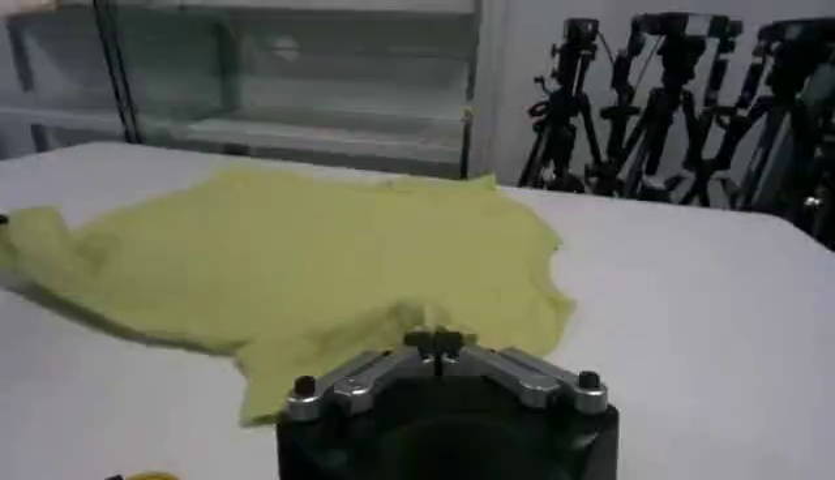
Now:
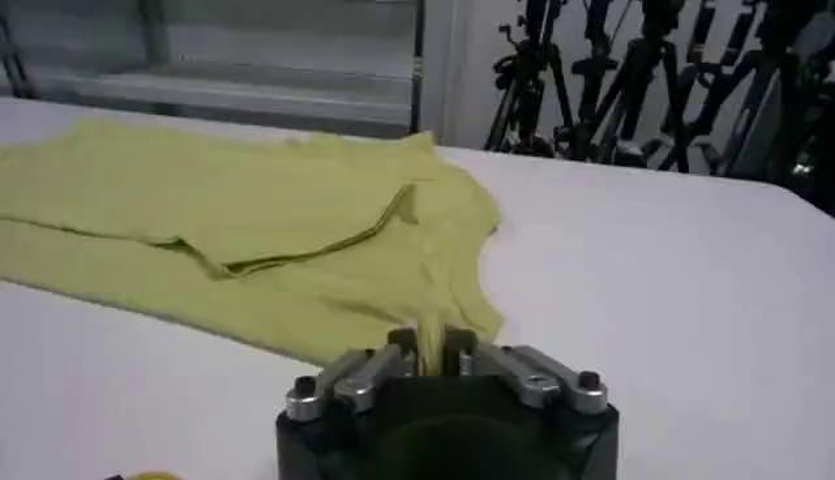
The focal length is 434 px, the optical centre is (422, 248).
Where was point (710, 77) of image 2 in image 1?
[726, 119]
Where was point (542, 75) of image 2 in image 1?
[572, 120]
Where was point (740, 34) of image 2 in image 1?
[752, 81]
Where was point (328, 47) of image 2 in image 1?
[380, 94]
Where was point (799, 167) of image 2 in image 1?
[810, 200]
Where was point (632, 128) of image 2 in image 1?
[655, 165]
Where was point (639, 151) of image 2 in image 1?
[663, 185]
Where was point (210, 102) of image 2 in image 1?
[285, 144]
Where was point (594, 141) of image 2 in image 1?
[620, 176]
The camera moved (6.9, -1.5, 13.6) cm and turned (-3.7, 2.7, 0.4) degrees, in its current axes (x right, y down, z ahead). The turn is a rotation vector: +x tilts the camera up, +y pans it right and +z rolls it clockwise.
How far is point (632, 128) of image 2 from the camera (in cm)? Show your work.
In image 1: (655, 165)
Lens distortion: small
With the camera's turn undone = (655, 165) rotated by (3.7, -2.7, -0.4) degrees = (632, 136)
Disparity in y = 136 - 128 = 8 px, too small to triangulate
Depth by eye ≈ 110.1 cm
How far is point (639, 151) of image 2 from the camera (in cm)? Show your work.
In image 1: (663, 185)
Lens distortion: small
With the camera's turn undone = (663, 185) rotated by (3.7, -2.7, -0.4) degrees = (639, 156)
Disparity in y = 156 - 151 = 5 px, too small to triangulate
Depth by eye ≈ 113.1 cm
